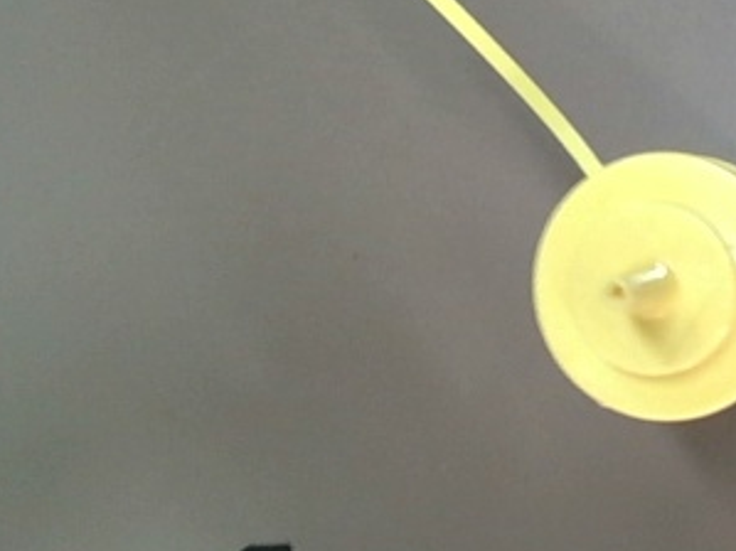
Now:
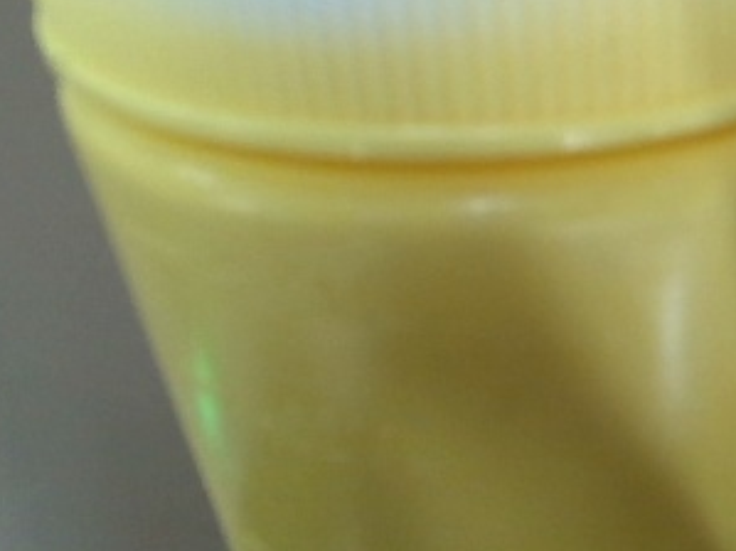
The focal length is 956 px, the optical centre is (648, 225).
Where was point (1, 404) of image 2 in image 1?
out of view
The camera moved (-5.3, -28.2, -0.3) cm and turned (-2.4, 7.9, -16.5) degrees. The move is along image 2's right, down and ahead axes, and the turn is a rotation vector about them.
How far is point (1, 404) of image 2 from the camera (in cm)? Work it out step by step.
Same point in image 1: out of view, so can't triangulate
Depth by eye ≈ 40.9 cm
